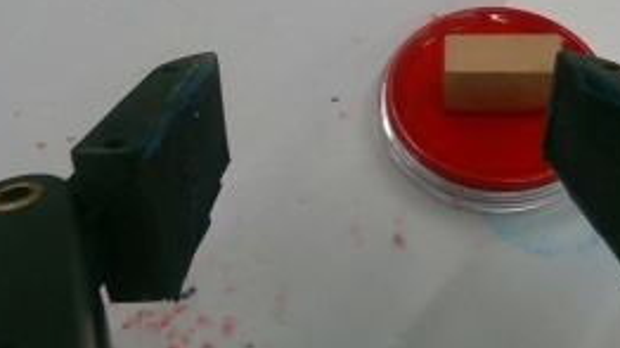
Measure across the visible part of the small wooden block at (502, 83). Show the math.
Physical span ~ 2.6 cm
Opposite edges: (502, 34), (502, 112)
Span in pixels = 112 - 34 = 78 px
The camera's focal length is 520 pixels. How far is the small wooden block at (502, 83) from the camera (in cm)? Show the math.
Depth = focal length * physical span / span in pixels = 520 * 2.6 / 78 = 17.3 cm
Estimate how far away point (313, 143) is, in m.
0.191
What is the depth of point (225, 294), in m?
0.164
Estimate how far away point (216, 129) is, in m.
0.104
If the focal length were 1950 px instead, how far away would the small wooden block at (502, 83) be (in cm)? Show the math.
Depth = focal length * physical span / span in pixels = 1950 * 2.6 / 78 = 65.0 cm
